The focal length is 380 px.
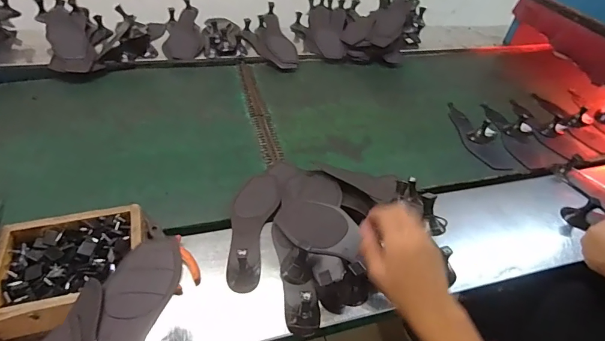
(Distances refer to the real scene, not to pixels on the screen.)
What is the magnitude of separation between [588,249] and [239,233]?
544 millimetres

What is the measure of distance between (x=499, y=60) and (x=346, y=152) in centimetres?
75.3

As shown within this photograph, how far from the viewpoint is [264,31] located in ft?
3.68

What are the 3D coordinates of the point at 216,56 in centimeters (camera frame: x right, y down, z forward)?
(-23.8, -31.6, 104.6)

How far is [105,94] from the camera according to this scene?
0.90 m

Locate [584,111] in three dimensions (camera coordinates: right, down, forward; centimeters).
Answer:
(75.1, -15.6, 100.2)

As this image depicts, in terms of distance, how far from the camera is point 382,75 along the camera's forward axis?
1090mm

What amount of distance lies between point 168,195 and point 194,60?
1.632 feet

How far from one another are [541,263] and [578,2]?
2.829 feet

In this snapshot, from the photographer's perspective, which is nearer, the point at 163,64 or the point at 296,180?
the point at 296,180

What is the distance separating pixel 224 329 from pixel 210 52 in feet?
2.50

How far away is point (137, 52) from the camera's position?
3.209ft

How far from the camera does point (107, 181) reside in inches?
27.73

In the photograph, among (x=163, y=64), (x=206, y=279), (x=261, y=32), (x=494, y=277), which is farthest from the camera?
(x=261, y=32)

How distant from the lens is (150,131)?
2.672 feet

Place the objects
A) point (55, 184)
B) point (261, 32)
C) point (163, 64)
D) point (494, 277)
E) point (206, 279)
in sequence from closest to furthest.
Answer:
point (206, 279) < point (494, 277) < point (55, 184) < point (163, 64) < point (261, 32)

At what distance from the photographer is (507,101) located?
1.07 meters

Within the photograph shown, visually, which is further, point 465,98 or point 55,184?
point 465,98

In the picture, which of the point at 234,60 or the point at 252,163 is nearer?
the point at 252,163

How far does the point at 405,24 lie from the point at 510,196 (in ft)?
2.09

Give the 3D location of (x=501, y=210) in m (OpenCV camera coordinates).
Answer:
(0.383, 0.077, 0.724)

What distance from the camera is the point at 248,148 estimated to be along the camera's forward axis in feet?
2.63

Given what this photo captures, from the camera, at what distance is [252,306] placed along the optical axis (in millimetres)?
550
